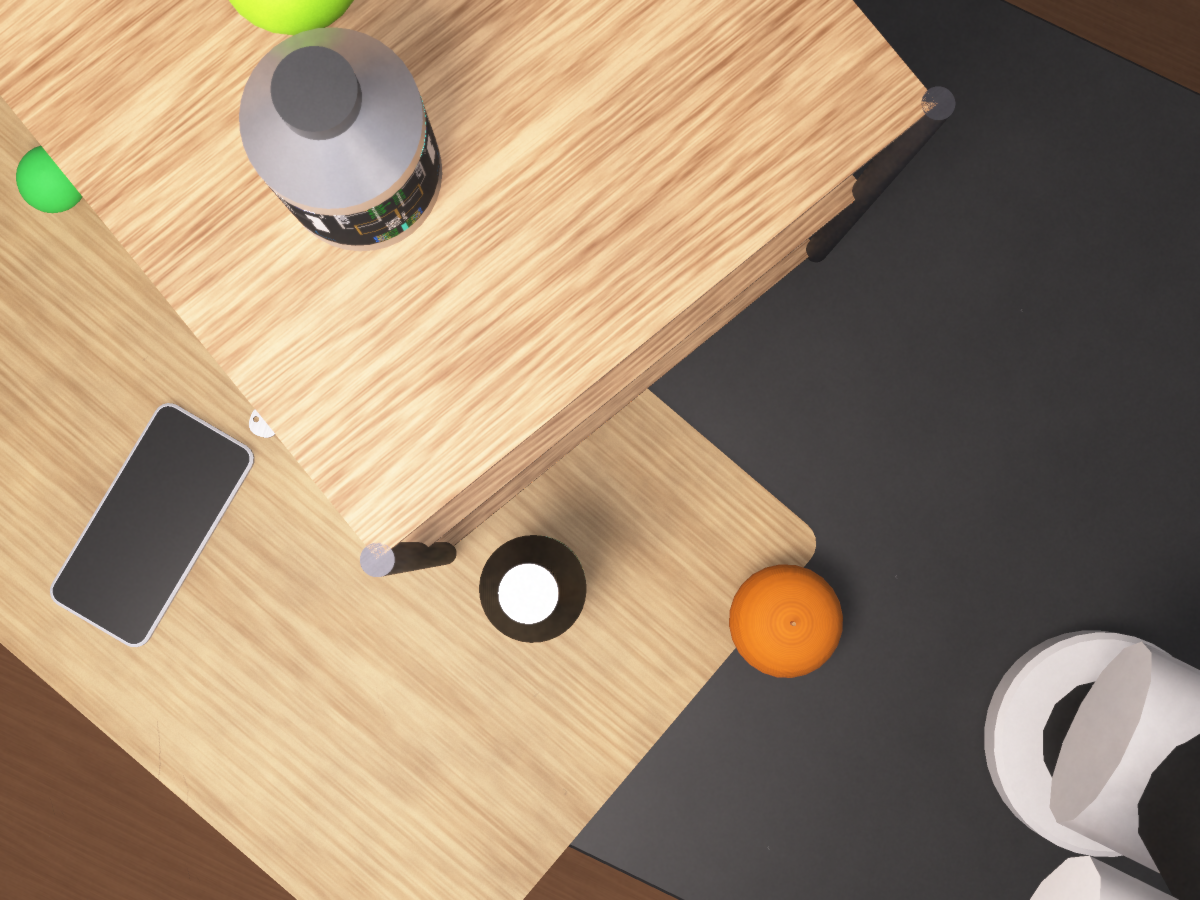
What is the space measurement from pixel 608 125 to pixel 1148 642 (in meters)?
0.551

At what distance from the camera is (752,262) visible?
0.950 m

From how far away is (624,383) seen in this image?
0.946 m

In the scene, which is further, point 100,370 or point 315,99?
point 100,370

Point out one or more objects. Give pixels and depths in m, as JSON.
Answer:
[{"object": "ball", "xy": [45, 183], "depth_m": 1.105}, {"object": "bottle", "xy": [532, 588], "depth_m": 0.907}]

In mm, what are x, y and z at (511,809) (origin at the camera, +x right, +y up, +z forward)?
(-56, -226, 1130)

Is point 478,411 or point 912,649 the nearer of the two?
point 478,411

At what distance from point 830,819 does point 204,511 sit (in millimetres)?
440

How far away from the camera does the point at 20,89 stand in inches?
29.81

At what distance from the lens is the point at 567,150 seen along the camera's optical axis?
0.759 metres

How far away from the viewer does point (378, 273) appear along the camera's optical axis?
29.74 inches

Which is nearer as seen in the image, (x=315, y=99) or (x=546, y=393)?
(x=315, y=99)

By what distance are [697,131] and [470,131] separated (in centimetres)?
9.6

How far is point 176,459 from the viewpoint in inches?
44.51

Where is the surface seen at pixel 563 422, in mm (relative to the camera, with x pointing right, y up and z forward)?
(-19, 14, 945)

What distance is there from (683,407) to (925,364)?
15.8cm

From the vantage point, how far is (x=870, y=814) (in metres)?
1.136

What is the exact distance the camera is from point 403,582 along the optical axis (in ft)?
3.730
